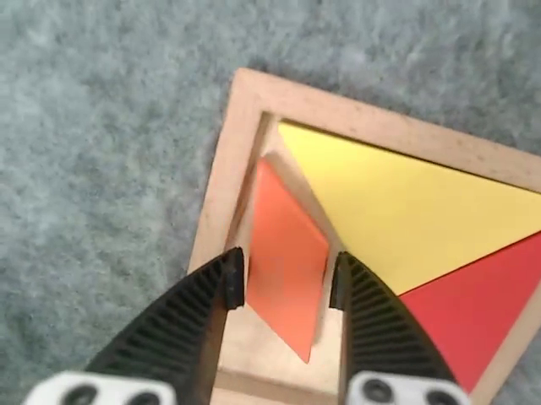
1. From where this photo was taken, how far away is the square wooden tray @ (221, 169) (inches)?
4.7 inches
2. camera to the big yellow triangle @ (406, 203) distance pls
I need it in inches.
4.7 inches
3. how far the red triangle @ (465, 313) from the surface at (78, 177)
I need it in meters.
0.139 meters
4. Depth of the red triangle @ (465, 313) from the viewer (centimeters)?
13.1 centimeters
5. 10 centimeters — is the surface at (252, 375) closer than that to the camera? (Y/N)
N
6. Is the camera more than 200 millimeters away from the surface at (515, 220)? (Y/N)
N
